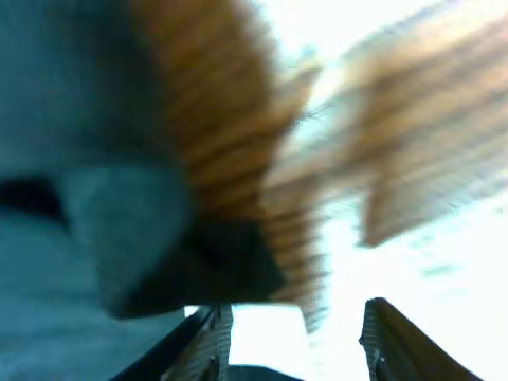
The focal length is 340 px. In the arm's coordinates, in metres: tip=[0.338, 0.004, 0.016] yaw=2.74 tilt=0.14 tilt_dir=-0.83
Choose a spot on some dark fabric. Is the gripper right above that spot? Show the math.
Dark fabric: at (93, 250)
Spot straight below the gripper: (305, 264)
Gap right in the picture ~ -0.079 m
Gap up in the picture ~ -0.001 m
Picture right, in the arm's axes = (cos(yaw), sin(yaw)) = (cos(2.74), sin(2.74)) = (-0.920, 0.391)
Picture up, in the arm's axes = (-sin(yaw), cos(yaw)) = (-0.391, -0.920)
Move = gap right * picture right + gap up * picture up = -0.079 * (-0.920, 0.391) + (-0.001) * (-0.391, -0.920) = (0.073, -0.030) m
Goal = tip + move = (0.338, 0.004) + (0.073, -0.030) = (0.411, -0.026) m
Distance to move = sqrt(0.073**2 + (-0.030)**2) = 0.079 m
Lined up (within 0.02 m)? 0.079 >= 0.02, so no
